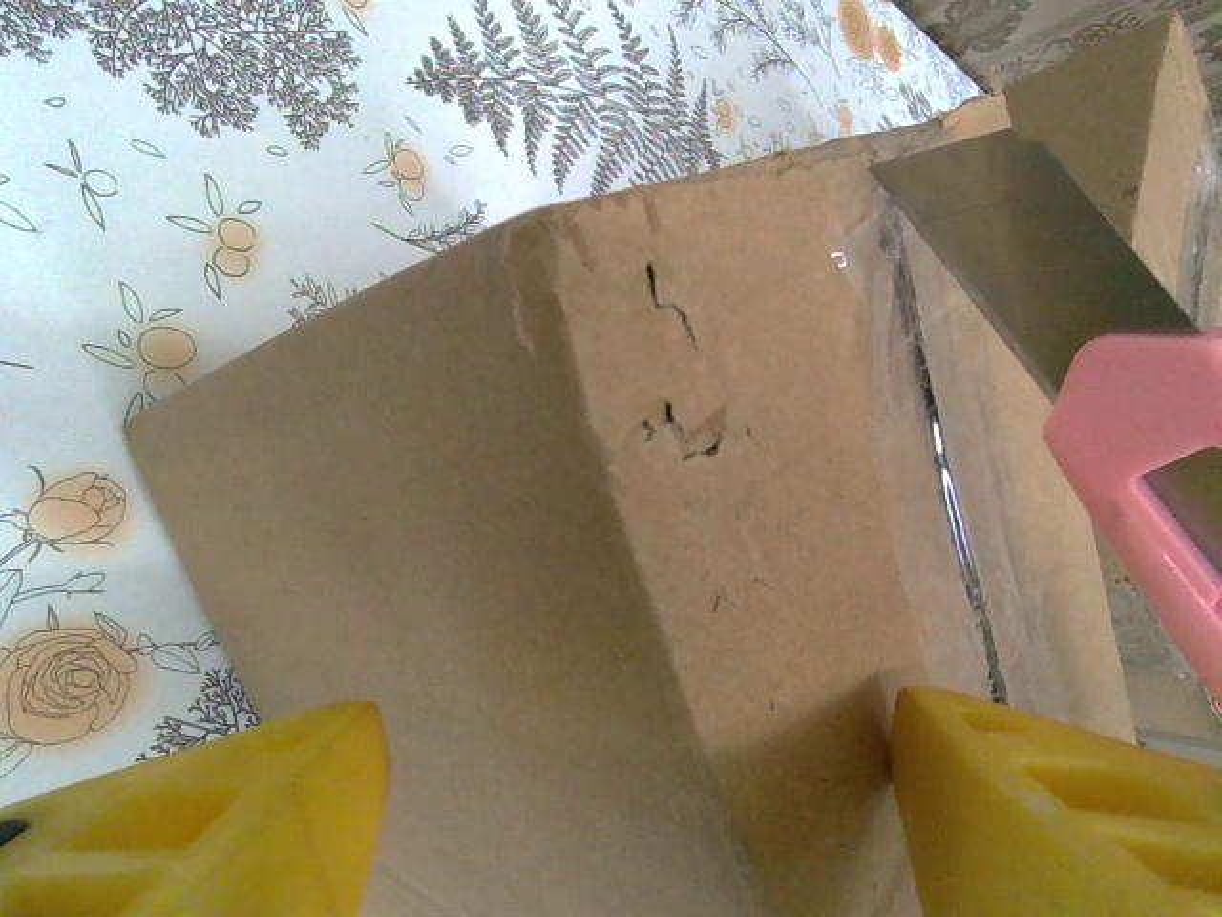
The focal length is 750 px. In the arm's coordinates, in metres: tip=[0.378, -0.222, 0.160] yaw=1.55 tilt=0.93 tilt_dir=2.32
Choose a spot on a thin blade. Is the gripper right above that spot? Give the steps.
Thin blade: pixel (995, 205)
Where the gripper would land: (631, 732)
Gap right in the picture ~ 0.026 m
Gap up in the picture ~ 0.065 m
Picture right, in the arm's axes = (cos(yaw), sin(yaw)) = (cos(1.55), sin(1.55)) = (0.021, 1.000)
Picture up, in the arm's axes = (-sin(yaw), cos(yaw)) = (-1.000, 0.021)
Move = gap right * picture right + gap up * picture up = 0.026 * (0.021, 1.000) + 0.065 * (-1.000, 0.021) = (-0.064, 0.027) m
Goal = tip + move = (0.378, -0.222) + (-0.064, 0.027) = (0.314, -0.195) m
Distance to move = sqrt((-0.064)**2 + 0.027**2) = 0.069 m
Lined up (within 0.02 m)? 0.069 >= 0.02, so no
